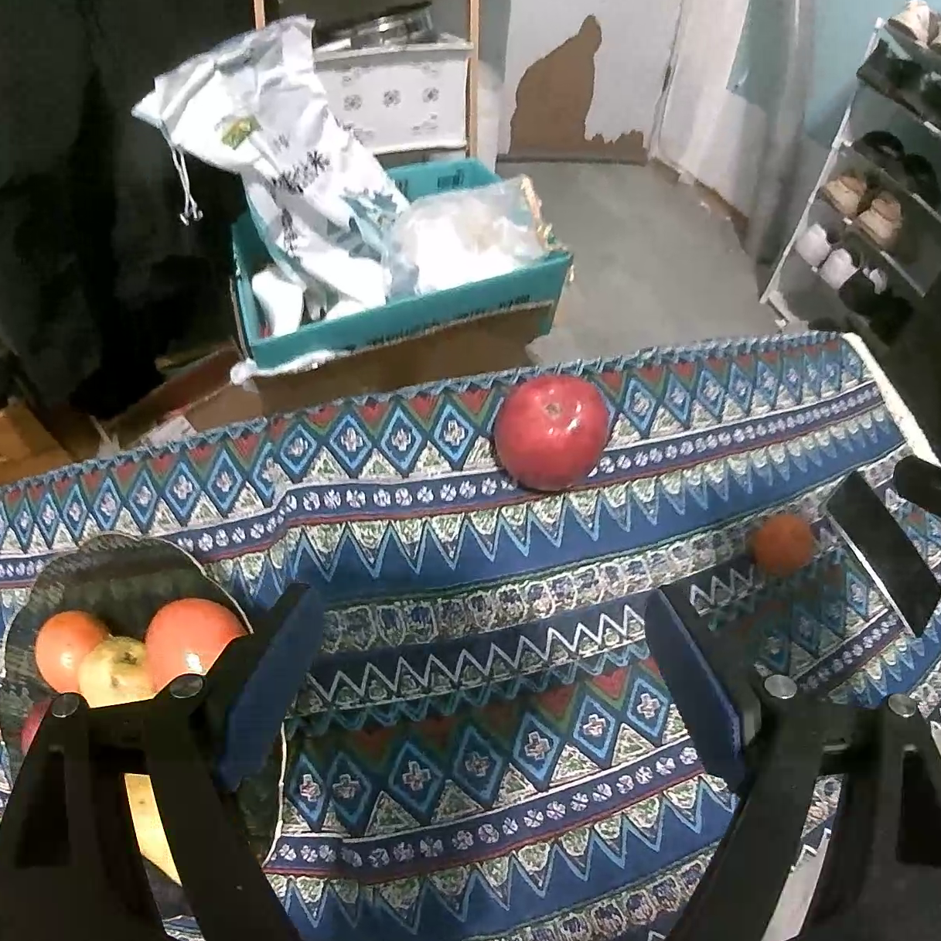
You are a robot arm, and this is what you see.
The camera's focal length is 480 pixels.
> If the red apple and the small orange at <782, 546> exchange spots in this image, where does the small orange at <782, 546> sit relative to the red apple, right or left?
left
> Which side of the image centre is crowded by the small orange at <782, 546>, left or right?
right
